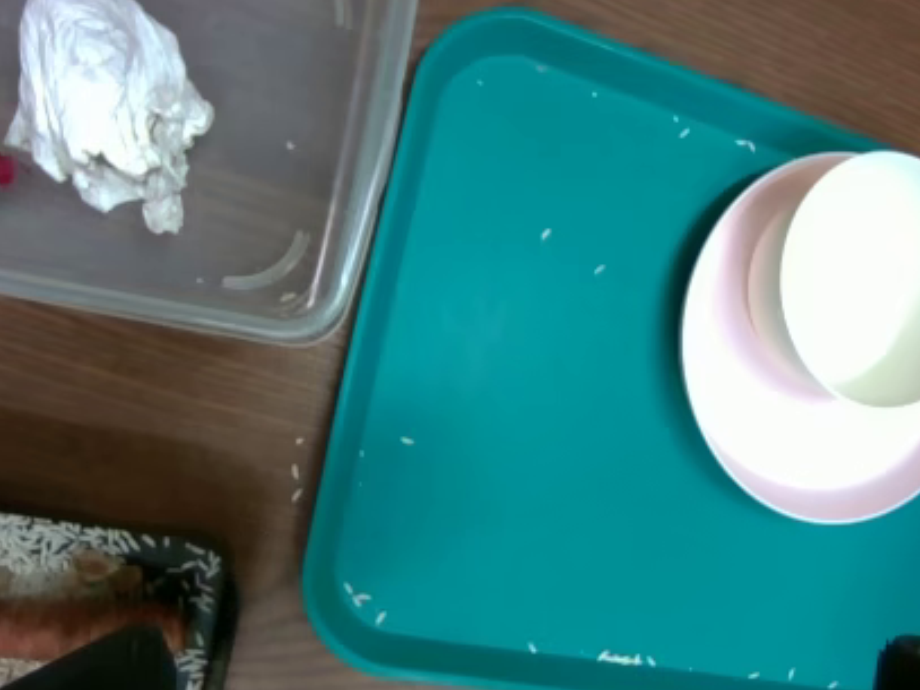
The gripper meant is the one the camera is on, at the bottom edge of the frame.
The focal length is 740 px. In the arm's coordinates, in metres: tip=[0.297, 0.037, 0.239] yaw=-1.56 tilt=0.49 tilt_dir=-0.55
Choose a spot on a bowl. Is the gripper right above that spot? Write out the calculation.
Bowl: pixel (882, 252)
Spot straight below the gripper: (375, 449)
Gap right in the picture ≈ 0.262 m
Gap up in the picture ≈ 0.100 m
Picture right, in the arm's axes = (cos(yaw), sin(yaw)) = (cos(-1.56), sin(-1.56)) = (0.011, -1.000)
Picture up, in the arm's axes = (-sin(yaw), cos(yaw)) = (1.000, 0.011)
Move = gap right × picture right + gap up × picture up = 0.262 × (0.011, -1.000) + 0.100 × (1.000, 0.011) = (0.103, -0.261) m
Goal = tip + move = (0.297, 0.037) + (0.103, -0.261) = (0.400, -0.224) m
Length of the move = √(0.103² + (-0.261)²) = 0.281 m
Lined up (within 0.02 m)? 0.281 ≥ 0.02, so no
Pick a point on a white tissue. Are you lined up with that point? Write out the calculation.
White tissue: pixel (114, 114)
Spot straight below the gripper: (375, 449)
Gap right in the picture ≈ -0.094 m
Gap up in the picture ≈ 0.125 m
Picture right, in the arm's axes = (cos(yaw), sin(yaw)) = (cos(-1.56), sin(-1.56)) = (0.011, -1.000)
Picture up, in the arm's axes = (-sin(yaw), cos(yaw)) = (1.000, 0.011)
Move = gap right × picture right + gap up × picture up = -0.094 × (0.011, -1.000) + 0.125 × (1.000, 0.011) = (0.124, 0.095) m
Goal = tip + move = (0.297, 0.037) + (0.124, 0.095) = (0.421, 0.132) m
Length of the move = √(0.124² + 0.095²) = 0.156 m
Lined up (within 0.02 m)? 0.156 ≥ 0.02, so no
